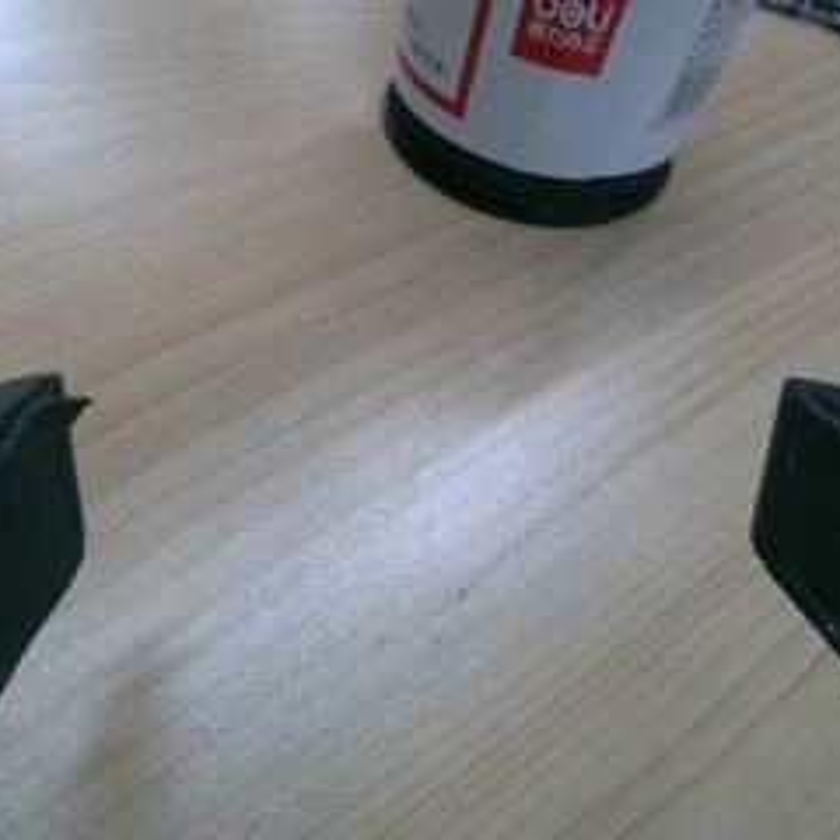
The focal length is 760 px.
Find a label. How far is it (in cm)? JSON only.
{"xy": [547, 43], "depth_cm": 15.8}
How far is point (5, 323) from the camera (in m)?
0.159
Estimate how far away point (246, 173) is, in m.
0.193
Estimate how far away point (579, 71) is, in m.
0.161
